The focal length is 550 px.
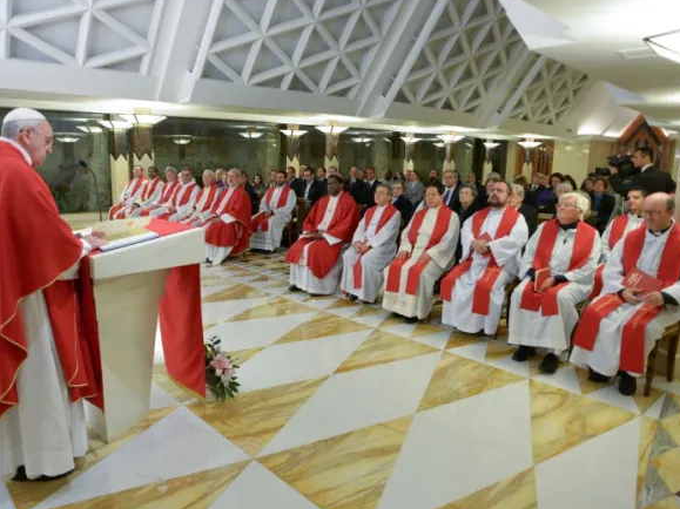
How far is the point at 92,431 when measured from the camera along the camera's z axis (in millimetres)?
3195

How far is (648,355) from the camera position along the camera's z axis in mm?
3998

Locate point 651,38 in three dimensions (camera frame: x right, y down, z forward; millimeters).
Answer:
(2088, -1453, 3670)

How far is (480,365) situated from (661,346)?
4.81 ft

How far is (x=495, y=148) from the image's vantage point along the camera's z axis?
22286 mm

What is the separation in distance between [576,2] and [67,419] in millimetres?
3960

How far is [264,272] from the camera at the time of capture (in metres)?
7.97

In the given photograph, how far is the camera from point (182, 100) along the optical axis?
9.76 m

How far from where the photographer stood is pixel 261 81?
10442 millimetres

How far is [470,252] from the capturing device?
5.41 metres

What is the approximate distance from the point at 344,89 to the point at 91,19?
5.60m

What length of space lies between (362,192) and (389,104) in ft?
10.5

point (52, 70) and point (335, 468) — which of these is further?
point (52, 70)

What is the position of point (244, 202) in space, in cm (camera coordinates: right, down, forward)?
(-152, -83, 871)

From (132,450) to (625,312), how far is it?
3.48 meters

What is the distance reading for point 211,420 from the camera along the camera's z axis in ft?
11.1

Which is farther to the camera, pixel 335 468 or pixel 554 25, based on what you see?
pixel 554 25

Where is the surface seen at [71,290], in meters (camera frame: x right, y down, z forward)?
(-1.31, 0.18, 2.66)

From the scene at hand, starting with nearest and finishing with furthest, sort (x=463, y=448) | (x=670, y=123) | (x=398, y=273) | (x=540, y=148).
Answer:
(x=463, y=448) → (x=398, y=273) → (x=670, y=123) → (x=540, y=148)

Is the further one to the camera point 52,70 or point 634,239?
point 52,70

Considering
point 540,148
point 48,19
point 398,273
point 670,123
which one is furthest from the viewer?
point 540,148

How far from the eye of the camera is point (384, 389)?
394 cm

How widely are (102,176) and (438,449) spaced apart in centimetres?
1277
